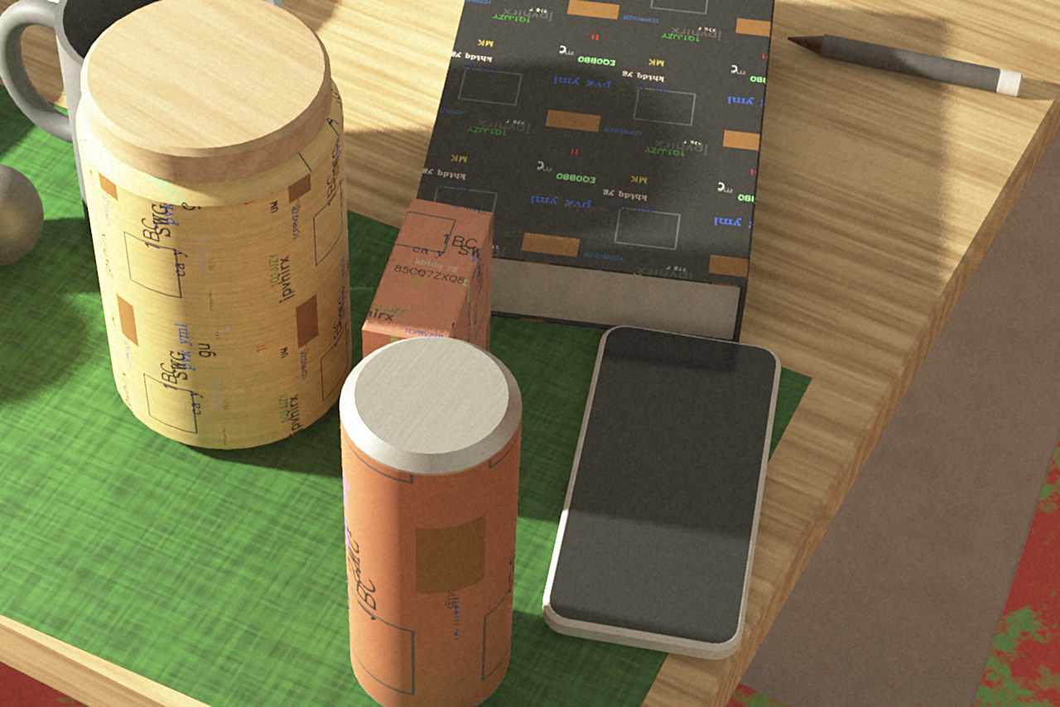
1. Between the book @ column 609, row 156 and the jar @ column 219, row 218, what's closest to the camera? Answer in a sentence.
In the depth comparison of the book @ column 609, row 156 and the jar @ column 219, row 218, the closer one is the jar.
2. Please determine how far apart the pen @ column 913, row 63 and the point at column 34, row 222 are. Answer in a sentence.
The pen @ column 913, row 63 and the point at column 34, row 222 sit about 37.3 cm from each other.
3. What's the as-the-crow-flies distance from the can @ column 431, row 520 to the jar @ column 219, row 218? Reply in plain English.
Straight-line distance, the can @ column 431, row 520 to the jar @ column 219, row 218: 13.2 cm.
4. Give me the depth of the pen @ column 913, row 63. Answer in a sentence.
The pen @ column 913, row 63 lies at roughly 95.4 cm from the camera.
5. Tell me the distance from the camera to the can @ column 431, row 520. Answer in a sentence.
The can @ column 431, row 520 appears at a camera distance of 65.2 cm.
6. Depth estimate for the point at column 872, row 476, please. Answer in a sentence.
The z-distance from the camera to the point at column 872, row 476 is 161.6 cm.
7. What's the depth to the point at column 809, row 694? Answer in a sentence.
Relative to the camera, the point at column 809, row 694 sits at a depth of 183.2 cm.
